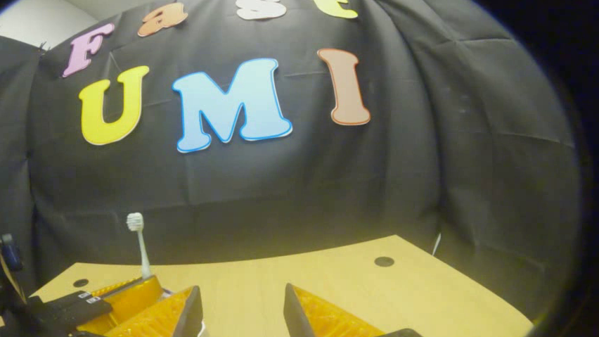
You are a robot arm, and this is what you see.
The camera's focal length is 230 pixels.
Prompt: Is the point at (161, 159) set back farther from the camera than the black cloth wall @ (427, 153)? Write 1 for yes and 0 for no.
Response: 0

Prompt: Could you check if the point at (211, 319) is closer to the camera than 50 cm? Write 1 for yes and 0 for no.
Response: 1

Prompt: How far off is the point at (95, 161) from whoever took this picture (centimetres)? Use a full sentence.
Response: The camera sees the point at (95, 161) at a depth of 53.6 cm.

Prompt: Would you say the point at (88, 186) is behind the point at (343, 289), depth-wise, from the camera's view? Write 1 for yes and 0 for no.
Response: 1

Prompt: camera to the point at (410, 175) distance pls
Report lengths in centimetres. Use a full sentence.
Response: The point at (410, 175) is at a depth of 68.7 cm.

